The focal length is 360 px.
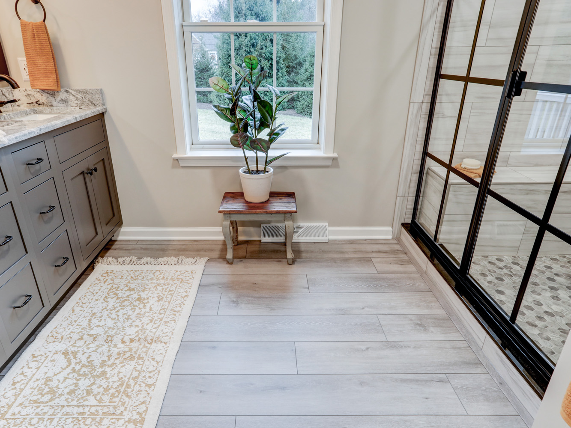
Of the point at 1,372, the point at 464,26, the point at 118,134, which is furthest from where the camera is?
the point at 118,134

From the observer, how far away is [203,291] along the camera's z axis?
2070 mm

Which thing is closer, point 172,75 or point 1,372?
point 1,372

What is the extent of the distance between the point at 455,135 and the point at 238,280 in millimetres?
1515

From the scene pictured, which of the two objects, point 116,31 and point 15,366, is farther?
point 116,31

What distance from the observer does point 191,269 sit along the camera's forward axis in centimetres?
227

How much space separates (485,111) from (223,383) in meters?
1.77

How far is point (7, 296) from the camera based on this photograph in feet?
4.75

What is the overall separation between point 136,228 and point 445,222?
213 centimetres

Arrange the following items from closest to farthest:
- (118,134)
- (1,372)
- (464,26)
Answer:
1. (1,372)
2. (464,26)
3. (118,134)

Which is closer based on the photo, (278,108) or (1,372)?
(1,372)

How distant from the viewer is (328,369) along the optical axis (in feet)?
5.16

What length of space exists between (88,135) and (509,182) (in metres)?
2.26

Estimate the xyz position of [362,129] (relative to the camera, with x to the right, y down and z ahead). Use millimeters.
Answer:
(515, -571, 2424)

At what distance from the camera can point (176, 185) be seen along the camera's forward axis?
2.51m

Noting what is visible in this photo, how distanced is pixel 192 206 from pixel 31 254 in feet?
3.69

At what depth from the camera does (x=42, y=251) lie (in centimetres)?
168

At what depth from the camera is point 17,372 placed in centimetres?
149

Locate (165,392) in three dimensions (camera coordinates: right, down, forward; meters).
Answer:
(-0.49, 0.73, 1.44)

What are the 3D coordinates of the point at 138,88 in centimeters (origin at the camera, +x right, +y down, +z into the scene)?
(-94, -80, 225)

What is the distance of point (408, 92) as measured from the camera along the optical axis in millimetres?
2354

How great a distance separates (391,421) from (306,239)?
1454mm

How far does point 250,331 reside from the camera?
1.78 m
